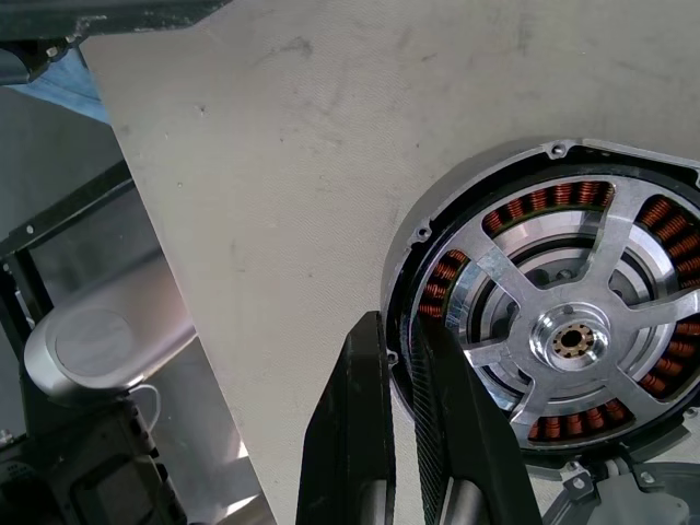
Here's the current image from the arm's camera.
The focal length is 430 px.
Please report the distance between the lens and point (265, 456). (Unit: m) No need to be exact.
0.17
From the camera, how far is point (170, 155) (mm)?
166
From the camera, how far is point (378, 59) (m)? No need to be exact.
0.15
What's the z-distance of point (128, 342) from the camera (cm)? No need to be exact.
33
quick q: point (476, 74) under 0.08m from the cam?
no
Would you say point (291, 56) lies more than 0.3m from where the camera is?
no
